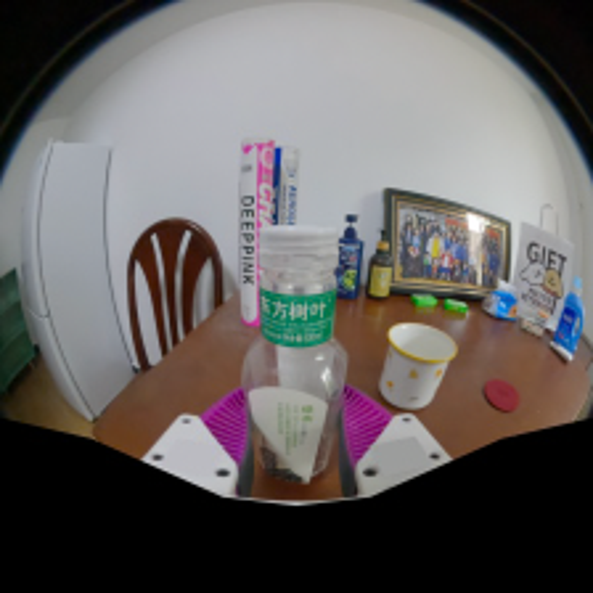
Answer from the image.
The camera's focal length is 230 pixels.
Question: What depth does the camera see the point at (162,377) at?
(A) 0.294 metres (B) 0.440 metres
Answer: A

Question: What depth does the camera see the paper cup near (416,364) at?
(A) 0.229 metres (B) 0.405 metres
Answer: A

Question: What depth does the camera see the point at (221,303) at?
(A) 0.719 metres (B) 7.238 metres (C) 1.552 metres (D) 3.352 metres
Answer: A

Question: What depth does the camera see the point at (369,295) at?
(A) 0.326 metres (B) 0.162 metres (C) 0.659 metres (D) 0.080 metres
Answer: C

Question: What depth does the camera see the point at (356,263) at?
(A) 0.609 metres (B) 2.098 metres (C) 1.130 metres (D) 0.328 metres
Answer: A

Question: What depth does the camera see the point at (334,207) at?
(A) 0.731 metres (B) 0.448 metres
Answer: A

